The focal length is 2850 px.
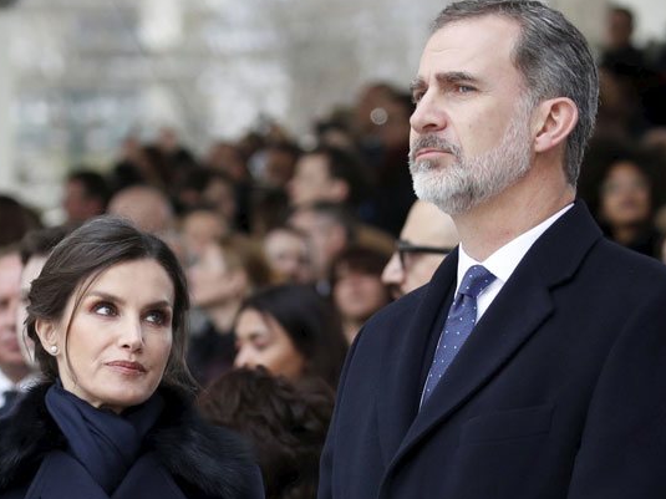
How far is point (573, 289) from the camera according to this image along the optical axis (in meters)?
6.25

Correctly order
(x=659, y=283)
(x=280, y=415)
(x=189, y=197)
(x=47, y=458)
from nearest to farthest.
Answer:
(x=659, y=283) → (x=47, y=458) → (x=280, y=415) → (x=189, y=197)

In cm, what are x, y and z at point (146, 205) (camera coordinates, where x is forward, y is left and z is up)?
(2027, 133, 31)

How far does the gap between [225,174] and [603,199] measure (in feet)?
28.1

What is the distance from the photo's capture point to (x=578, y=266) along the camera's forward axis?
6.32 metres

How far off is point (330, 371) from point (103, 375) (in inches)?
186

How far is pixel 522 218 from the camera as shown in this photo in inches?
256

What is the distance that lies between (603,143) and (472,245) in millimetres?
11090

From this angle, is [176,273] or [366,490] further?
[176,273]

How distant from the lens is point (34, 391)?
749 cm

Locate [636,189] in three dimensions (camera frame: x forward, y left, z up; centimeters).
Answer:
(1672, -178, 35)

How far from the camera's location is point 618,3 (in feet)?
93.3

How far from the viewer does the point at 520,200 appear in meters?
6.51

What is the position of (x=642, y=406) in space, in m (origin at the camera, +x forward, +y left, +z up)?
(5.84, -0.64, -0.32)

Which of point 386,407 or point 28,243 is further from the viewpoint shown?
point 28,243

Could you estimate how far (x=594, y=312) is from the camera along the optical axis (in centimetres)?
610

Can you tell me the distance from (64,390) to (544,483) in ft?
6.12

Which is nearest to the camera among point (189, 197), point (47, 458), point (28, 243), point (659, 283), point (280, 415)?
point (659, 283)

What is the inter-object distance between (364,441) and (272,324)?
555cm

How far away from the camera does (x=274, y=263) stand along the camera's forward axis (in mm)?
16903

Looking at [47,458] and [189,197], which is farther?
[189,197]

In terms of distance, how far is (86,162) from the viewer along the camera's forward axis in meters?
74.1

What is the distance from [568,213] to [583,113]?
0.82ft
